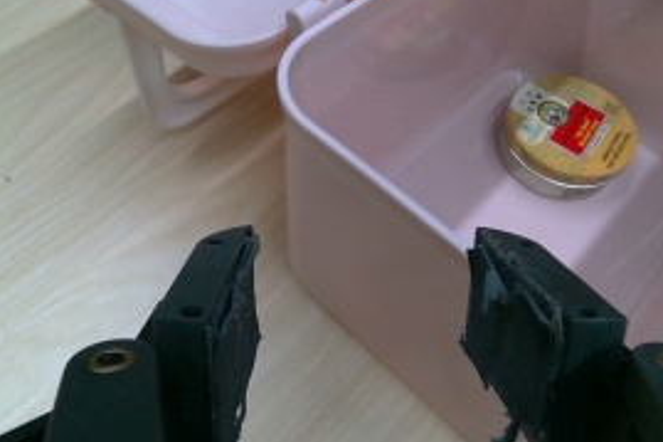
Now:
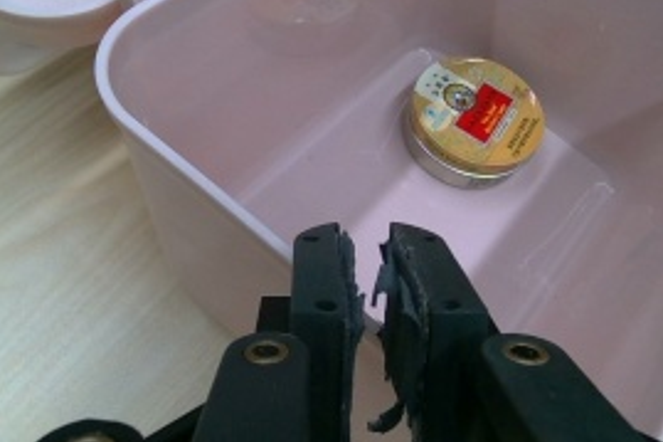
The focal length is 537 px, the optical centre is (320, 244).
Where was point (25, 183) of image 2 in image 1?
[162, 187]
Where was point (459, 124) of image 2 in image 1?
[554, 138]
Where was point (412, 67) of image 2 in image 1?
[504, 87]
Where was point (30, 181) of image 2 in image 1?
[166, 185]
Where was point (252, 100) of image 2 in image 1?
[374, 112]
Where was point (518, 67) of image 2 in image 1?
[609, 85]
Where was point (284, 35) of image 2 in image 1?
[408, 55]
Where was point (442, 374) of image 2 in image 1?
on the gripper
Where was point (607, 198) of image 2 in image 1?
out of view
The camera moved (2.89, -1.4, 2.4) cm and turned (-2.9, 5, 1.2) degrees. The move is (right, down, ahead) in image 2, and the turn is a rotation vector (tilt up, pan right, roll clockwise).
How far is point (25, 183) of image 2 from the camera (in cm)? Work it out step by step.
Match in image 1: (162, 187)
Lens distortion: small
With the camera's turn undone = (162, 187) rotated by (2.9, -5, -1.2) degrees = (107, 161)
Parallax in x = 107 - 25 = 82 px
Pixels from centre = 107 - 320 = -213 px
Depth = (focal length × move right - pixels from centre × move ahead) / parallax = (537 × 2.89 - (-213) × 2.4) / 82 = (1551.93 - (-511.2)) / 82 = 2063.13 / 82 = 25.2 cm
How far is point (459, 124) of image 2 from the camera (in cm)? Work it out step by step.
Match in image 1: (554, 138)
Lens distortion: small
With the camera's turn undone = (554, 138) rotated by (2.9, -5, -1.2) degrees = (500, 109)
Parallax in x = 500 - 459 = 41 px
Pixels from centre = 500 - 320 = 180 px
Depth = (focal length × move right - pixels from centre × move ahead) / parallax = (537 × 2.89 - 180 × 2.4) / 41 = (1551.93 - 432) / 41 = 1119.93 / 41 = 27.3 cm
